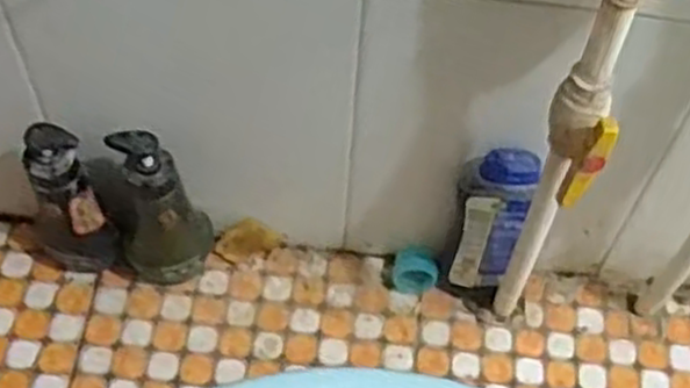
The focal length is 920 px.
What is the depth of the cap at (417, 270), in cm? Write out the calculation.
Opposite edges: (415, 246), (415, 295)
True span ≈ 4.8 cm
Apparent span = 295 - 246 = 49 px
Distance = focal length × true span / apparent span = 920 × 4.8 / 49 = 90.1 cm
